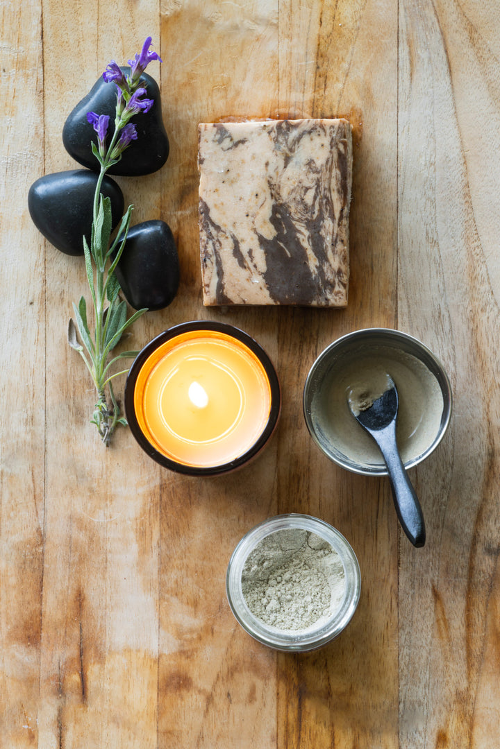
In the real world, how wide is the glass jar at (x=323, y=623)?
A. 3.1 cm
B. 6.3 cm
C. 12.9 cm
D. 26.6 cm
B. 6.3 cm
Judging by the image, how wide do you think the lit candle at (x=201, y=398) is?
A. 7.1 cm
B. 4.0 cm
A. 7.1 cm
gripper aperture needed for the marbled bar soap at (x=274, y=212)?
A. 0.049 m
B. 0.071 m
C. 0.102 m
B. 0.071 m
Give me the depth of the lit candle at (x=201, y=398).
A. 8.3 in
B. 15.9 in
B. 15.9 in
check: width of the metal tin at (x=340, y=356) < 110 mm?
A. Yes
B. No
A. Yes
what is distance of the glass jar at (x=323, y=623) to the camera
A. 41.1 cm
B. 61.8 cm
A. 41.1 cm
